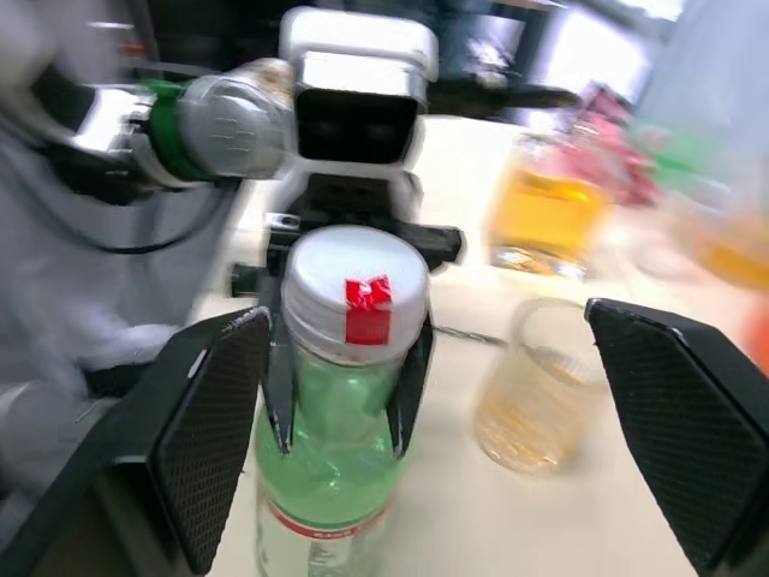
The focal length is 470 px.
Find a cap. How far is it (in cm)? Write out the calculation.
Position in the image: (356, 279)
Edges: (282, 295), (427, 295)
Size in pixels = 427 - 282 = 145 px
Actual size ≈ 3.6 cm
Distance from the camera = focal length · actual size / size in pixels = 470 · 3.6 / 145 = 11.7 cm
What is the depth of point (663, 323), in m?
0.078
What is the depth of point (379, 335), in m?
0.111
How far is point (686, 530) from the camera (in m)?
0.071
